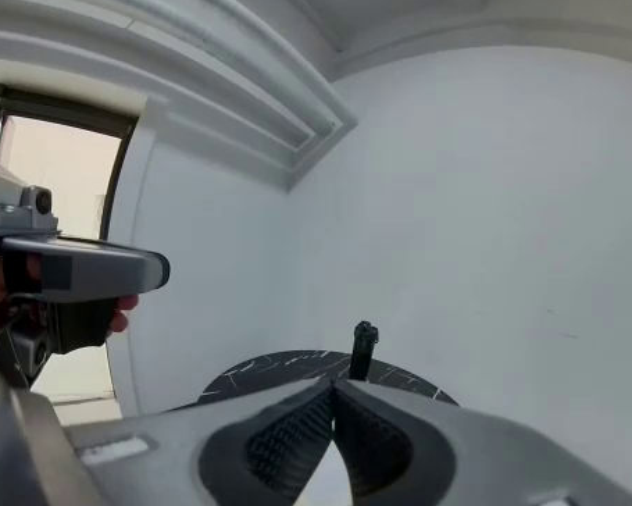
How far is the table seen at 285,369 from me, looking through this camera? Approx. 683 mm
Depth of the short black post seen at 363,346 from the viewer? Approx. 667 mm
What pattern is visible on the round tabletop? The tabletop has a marbled pattern of thin, pale veins.
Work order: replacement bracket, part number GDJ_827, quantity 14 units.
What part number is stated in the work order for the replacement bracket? The part number stated in the work order is GDJ_827.
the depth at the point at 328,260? Approx. 1237 mm
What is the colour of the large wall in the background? White
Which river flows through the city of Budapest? The Danube flows through Budapest.
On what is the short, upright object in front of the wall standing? On the round table
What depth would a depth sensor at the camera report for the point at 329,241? Approx. 1251 mm
